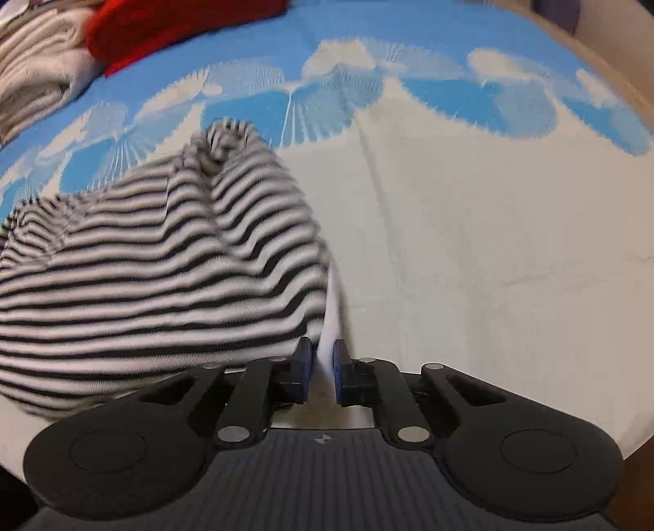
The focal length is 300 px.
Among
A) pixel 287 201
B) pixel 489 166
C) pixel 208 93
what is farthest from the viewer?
pixel 208 93

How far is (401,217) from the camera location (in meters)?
0.258

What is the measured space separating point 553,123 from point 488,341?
37.1 cm

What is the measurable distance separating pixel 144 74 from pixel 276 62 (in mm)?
368

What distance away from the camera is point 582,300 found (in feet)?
0.675

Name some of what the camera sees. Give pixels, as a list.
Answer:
- red knit (171,24)

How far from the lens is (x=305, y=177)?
0.955 feet

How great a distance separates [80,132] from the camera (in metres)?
0.435

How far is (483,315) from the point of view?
0.213 meters

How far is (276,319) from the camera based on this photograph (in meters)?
0.166

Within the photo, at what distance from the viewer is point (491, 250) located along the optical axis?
0.777ft

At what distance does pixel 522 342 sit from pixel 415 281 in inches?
4.02

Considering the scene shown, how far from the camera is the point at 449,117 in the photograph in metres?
0.325

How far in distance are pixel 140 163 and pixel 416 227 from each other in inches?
14.30

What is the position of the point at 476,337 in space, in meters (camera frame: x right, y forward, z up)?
(0.114, 0.206, -0.047)

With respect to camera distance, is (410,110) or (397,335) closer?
(397,335)

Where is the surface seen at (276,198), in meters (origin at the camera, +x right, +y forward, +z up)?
(-0.032, 0.201, 0.052)

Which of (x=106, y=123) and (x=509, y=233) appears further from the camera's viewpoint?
(x=106, y=123)
